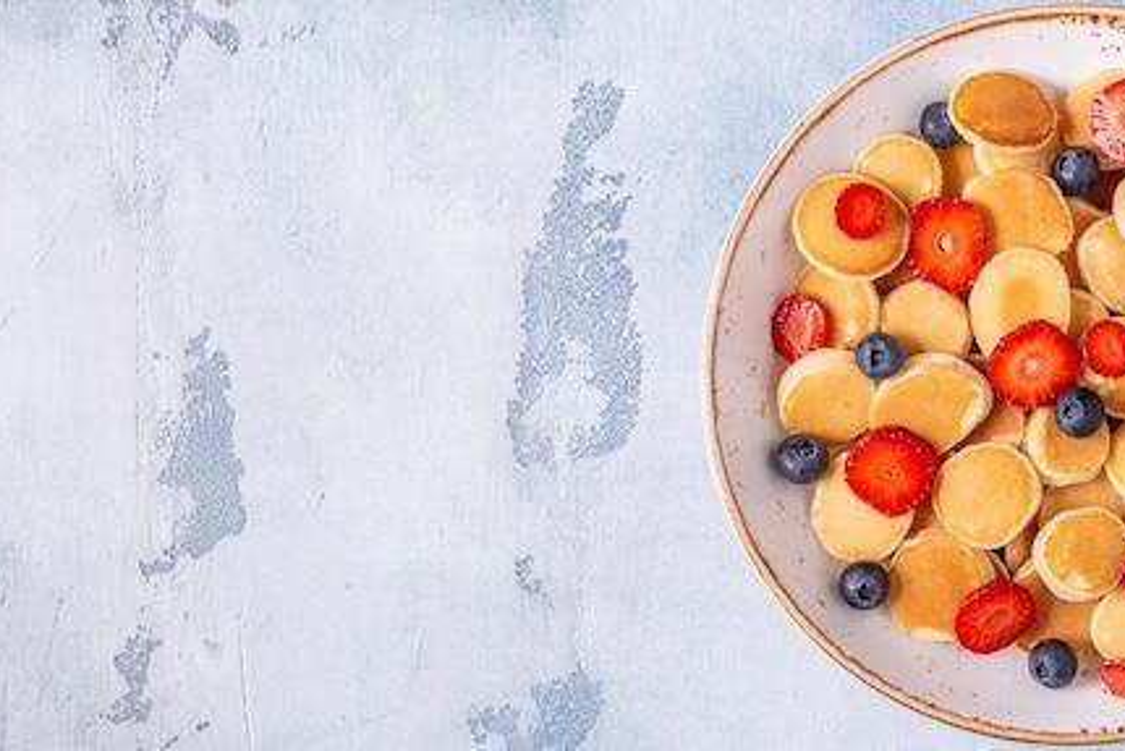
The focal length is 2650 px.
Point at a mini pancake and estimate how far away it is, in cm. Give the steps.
Location: (932, 399)
Edge pixels: (872, 401), (992, 396)
Apparent size = √((992 − 872)² + (401 − 396)²) = 120 px
Actual size ≈ 3.6 cm
Depth = focal length × actual size / apparent size = 2650 × 3.6 / 120 = 79.5 cm
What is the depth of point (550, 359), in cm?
83.2
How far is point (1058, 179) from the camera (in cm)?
78.8
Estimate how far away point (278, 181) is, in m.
0.84
